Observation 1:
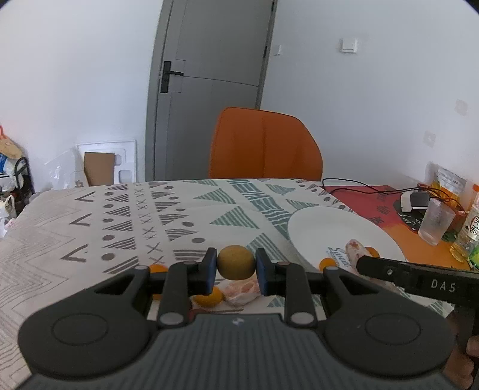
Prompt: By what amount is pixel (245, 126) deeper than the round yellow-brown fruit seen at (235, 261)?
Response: Estimated 0.634m.

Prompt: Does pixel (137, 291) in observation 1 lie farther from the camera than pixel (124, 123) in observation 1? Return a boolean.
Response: false

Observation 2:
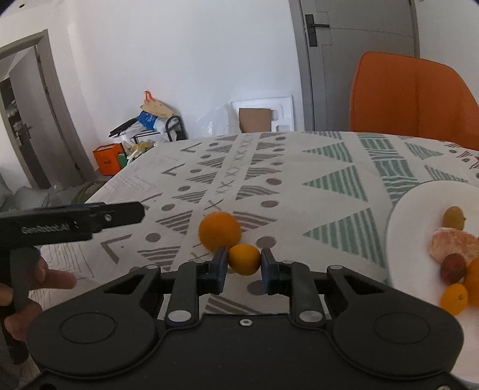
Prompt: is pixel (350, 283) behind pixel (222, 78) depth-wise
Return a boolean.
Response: false

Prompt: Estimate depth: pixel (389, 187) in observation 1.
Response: Somewhere near 0.742m.

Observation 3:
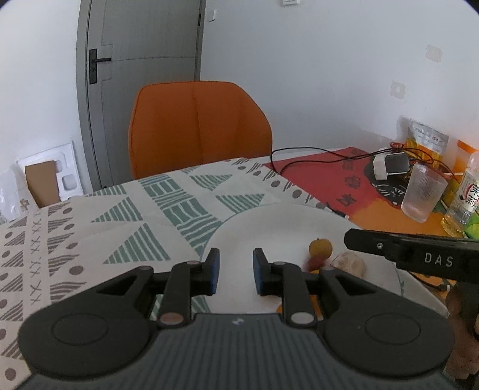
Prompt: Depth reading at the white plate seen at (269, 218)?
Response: Estimated at 0.267m.

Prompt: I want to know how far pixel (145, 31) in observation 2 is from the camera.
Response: I'd say 1.327m.

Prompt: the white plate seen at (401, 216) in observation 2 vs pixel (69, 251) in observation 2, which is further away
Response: Pixel (69, 251) in observation 2 is the farther one.

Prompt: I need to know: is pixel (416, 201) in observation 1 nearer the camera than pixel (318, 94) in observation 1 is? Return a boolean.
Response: true

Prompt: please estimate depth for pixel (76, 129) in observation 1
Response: Roughly 1.223m.

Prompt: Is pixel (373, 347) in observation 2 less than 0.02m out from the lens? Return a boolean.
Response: false

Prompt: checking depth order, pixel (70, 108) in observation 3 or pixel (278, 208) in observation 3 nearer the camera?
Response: That's pixel (278, 208) in observation 3.

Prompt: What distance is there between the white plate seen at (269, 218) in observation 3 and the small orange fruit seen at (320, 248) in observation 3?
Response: roughly 0.071m

